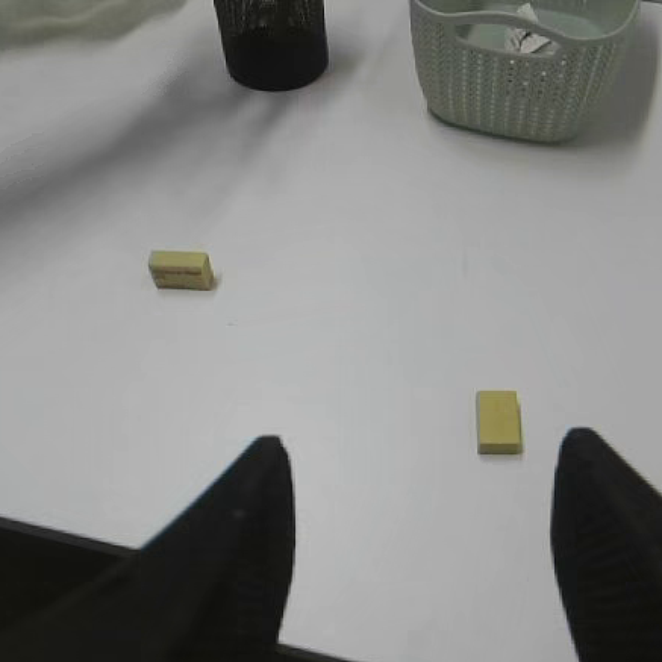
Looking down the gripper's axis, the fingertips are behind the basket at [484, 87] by 41.4 centimeters.
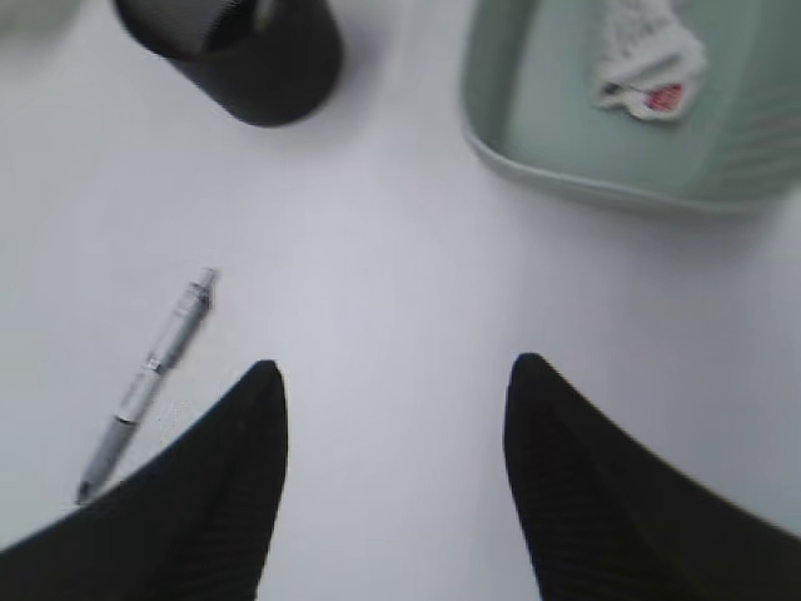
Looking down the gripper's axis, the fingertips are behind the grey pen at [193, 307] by 20.3 centimeters.
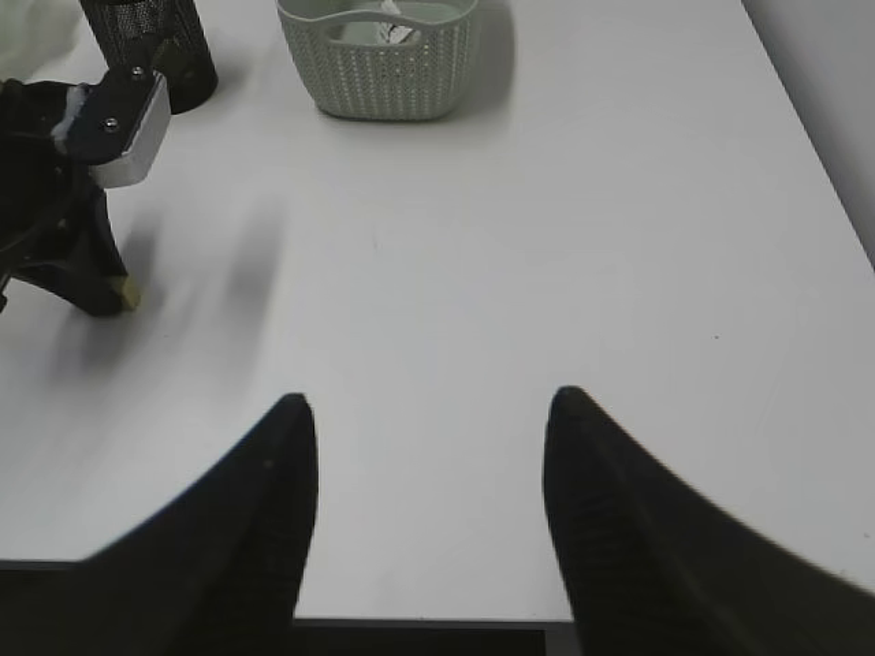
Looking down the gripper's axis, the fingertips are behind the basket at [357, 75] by 41.2 centimeters.
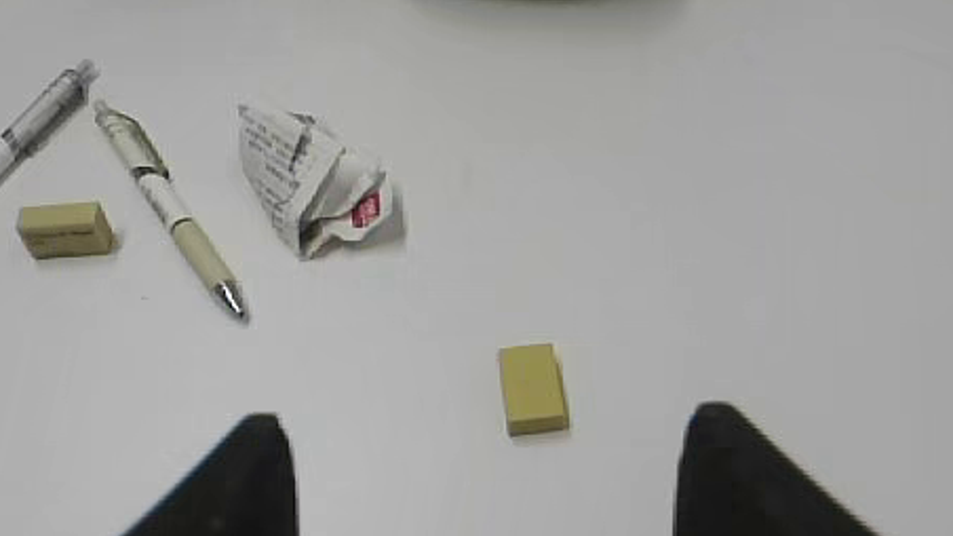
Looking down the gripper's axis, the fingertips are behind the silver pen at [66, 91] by 37.9 centimeters.
